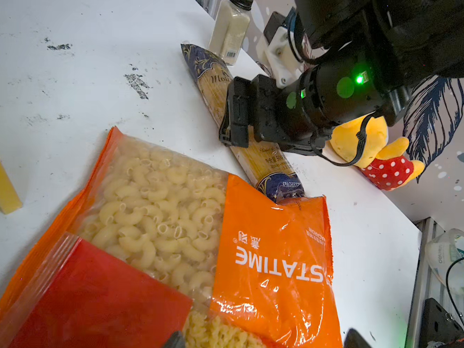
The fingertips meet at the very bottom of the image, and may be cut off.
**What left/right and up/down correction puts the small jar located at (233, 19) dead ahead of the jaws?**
left 48 mm, up 167 mm

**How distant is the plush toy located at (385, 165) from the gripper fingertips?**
431 mm

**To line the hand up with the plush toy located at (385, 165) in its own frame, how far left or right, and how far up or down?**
right 227 mm, down 49 mm

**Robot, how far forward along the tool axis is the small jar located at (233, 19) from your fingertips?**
408 mm

